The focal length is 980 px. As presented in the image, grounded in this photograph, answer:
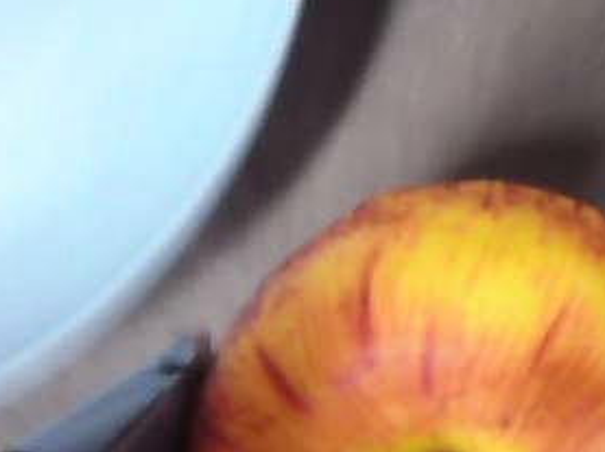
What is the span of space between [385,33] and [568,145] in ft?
0.13

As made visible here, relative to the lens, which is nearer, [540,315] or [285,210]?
[540,315]

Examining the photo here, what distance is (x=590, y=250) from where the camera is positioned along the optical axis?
10.1 centimetres

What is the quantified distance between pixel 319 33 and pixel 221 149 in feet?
0.10

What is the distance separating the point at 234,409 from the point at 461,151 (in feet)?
0.29

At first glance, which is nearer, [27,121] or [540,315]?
[540,315]

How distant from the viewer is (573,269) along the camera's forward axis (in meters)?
0.10

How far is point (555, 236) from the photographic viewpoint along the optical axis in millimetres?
102

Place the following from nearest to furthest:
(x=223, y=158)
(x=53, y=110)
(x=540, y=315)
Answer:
(x=540, y=315) → (x=223, y=158) → (x=53, y=110)

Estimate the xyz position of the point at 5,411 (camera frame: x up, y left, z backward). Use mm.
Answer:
(-34, 55, -199)

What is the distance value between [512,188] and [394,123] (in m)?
0.07

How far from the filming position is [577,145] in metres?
0.17

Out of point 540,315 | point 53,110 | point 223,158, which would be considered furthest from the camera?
point 53,110

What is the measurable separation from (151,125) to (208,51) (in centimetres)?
1.7

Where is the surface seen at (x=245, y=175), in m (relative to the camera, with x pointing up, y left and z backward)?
(0.009, 0.010, -0.186)

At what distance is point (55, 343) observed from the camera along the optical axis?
0.17 m

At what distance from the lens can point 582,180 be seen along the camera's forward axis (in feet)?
0.57

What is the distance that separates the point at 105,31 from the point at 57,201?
0.105 ft

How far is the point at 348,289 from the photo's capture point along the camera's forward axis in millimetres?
102

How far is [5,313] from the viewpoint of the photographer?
184mm

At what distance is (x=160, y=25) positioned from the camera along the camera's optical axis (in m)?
0.18

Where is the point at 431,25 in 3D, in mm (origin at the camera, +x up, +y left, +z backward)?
(37, -23, -176)

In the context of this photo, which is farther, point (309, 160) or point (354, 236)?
point (309, 160)
